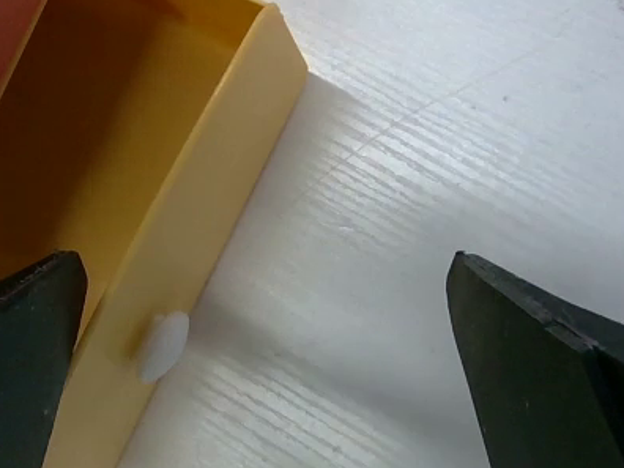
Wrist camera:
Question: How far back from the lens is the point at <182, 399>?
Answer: 21 centimeters

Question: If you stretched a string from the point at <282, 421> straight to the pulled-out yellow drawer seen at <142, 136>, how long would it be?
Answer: 10 centimeters

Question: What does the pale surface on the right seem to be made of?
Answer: It looks like wood or a wood-grain laminate with a whitish finish.

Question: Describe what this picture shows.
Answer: A yellow, open drawer-like box with a white knob sits over a pale, streaked surface, with dark gripper fingers at the left and right edges.

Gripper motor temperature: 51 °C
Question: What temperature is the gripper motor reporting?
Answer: 51 °C

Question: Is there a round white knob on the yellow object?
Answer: Yes, there is.

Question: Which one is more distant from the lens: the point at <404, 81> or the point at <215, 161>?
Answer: the point at <404, 81>

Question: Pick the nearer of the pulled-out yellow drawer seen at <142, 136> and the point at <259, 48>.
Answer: the point at <259, 48>

